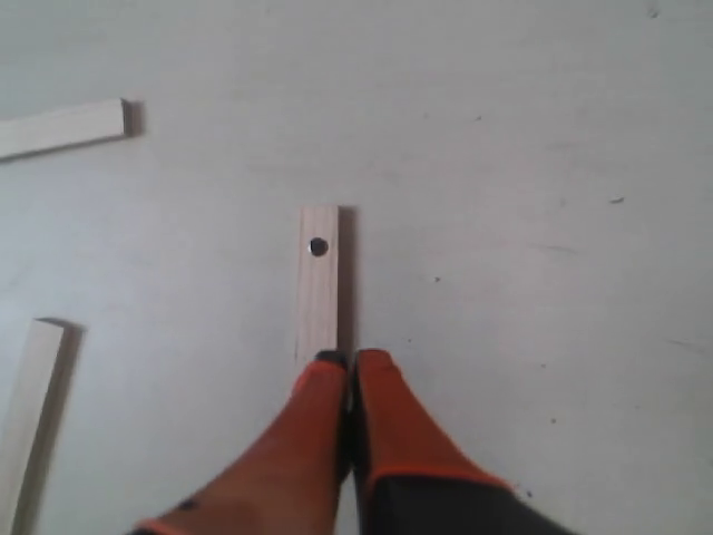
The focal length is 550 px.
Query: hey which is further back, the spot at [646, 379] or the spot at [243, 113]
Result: Looking at the spot at [646, 379] and the spot at [243, 113], the one further back is the spot at [243, 113].
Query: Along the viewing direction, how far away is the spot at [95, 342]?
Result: From the viewpoint of this photo, the spot at [95, 342] is 24.8 centimetres away.
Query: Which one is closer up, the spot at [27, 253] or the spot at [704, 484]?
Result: In the comparison between the spot at [27, 253] and the spot at [704, 484], the closer to the camera is the spot at [704, 484].
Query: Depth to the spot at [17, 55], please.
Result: From the viewpoint of this photo, the spot at [17, 55] is 27.3 centimetres away.
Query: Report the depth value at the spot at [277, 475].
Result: The camera depth at the spot at [277, 475] is 7.1 centimetres.
